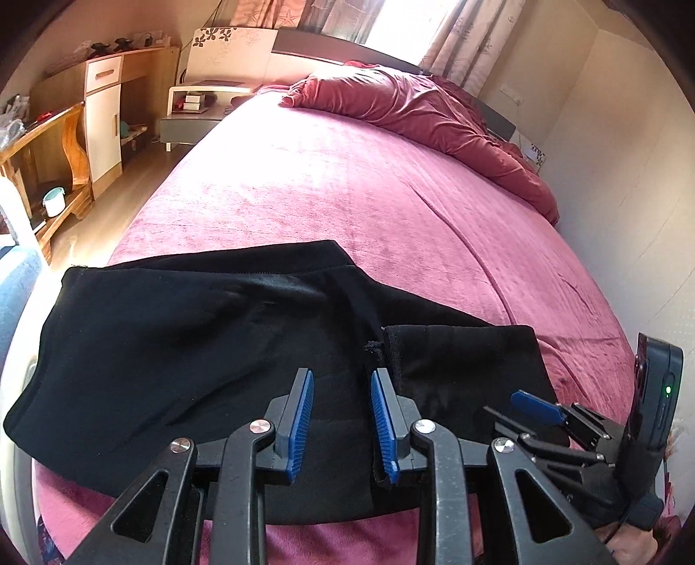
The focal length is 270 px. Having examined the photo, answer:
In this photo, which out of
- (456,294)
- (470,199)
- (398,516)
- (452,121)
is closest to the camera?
(398,516)

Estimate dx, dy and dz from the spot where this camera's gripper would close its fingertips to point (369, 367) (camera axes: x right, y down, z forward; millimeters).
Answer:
(23, 16, 80)

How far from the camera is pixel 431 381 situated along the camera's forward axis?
212mm

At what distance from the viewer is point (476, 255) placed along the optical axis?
417mm

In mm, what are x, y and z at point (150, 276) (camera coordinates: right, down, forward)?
(-171, -25, 196)

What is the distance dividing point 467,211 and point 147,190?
1339 mm

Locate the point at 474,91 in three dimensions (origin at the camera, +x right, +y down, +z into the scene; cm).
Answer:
(96.1, -153.0, 129.5)

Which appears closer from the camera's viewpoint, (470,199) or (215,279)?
(215,279)

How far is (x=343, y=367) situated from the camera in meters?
0.211

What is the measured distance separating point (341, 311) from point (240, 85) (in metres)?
1.618

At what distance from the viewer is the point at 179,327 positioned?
0.178 m

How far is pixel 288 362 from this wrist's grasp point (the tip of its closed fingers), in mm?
81

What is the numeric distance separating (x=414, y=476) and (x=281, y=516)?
0.389 feet

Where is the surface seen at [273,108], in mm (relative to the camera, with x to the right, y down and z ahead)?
(-230, -662, 712)

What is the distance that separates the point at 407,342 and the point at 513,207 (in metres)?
1.000

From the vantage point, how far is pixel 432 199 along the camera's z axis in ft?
1.713

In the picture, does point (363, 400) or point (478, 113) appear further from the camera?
point (478, 113)

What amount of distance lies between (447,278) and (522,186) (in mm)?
1207

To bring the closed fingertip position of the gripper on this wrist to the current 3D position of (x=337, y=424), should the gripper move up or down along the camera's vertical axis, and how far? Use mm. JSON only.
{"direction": "down", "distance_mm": 52}

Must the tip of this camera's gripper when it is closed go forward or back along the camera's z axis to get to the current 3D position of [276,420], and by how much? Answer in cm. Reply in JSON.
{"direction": "back", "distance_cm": 4.9}

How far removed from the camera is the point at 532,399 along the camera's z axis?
171 millimetres

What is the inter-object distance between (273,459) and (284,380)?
0.126 metres

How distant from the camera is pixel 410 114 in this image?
0.862 meters

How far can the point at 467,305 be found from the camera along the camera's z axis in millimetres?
328

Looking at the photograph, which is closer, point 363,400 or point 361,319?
point 363,400

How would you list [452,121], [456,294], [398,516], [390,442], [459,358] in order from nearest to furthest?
[390,442] < [398,516] < [459,358] < [456,294] < [452,121]

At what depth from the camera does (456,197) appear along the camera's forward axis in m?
0.610
